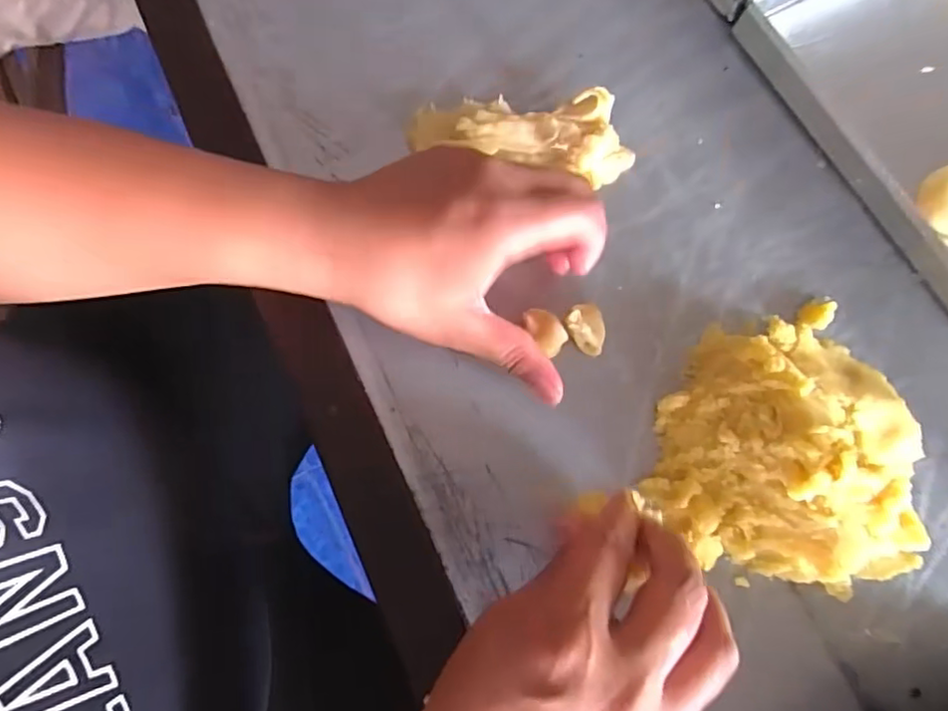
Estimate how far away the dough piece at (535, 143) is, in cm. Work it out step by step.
Endpoints: (410, 148), (614, 127)
True size ≈ 12.0 cm
Size in pixels = √((614 - 410)² + (148 - 127)²) = 205 px
Focal length ≈ 620 px
Depth = focal length × true size / size in pixels = 620 × 12.0 / 205 = 36.3 cm
